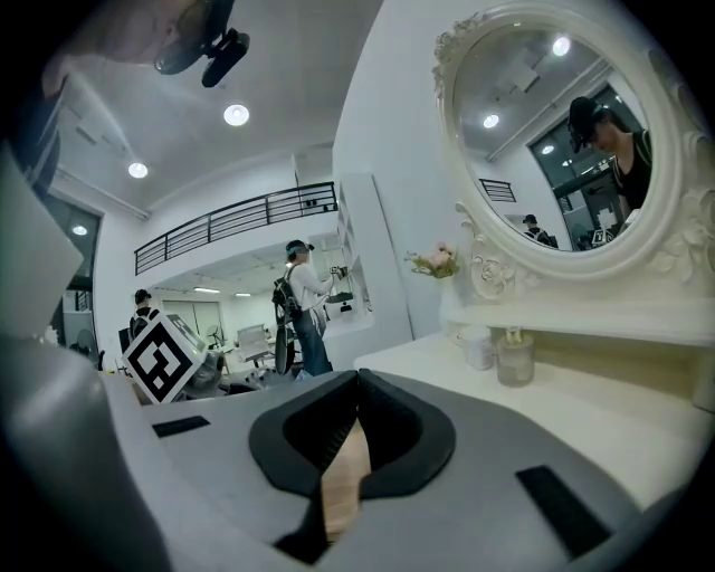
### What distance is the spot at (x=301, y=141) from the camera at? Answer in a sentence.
The z-distance from the camera to the spot at (x=301, y=141) is 320.9 centimeters.

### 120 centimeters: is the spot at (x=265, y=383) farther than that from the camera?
yep

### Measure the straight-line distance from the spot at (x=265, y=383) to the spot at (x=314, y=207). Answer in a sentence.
The distance from the spot at (x=265, y=383) to the spot at (x=314, y=207) is 341.4 centimeters.

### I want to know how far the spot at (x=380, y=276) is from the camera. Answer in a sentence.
In camera coordinates, the spot at (x=380, y=276) has a depth of 110.2 centimeters.

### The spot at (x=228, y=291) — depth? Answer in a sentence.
From the lens, the spot at (x=228, y=291) is about 390.6 centimeters away.

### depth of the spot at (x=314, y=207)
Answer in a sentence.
The spot at (x=314, y=207) has a depth from the camera of 335.5 centimeters.

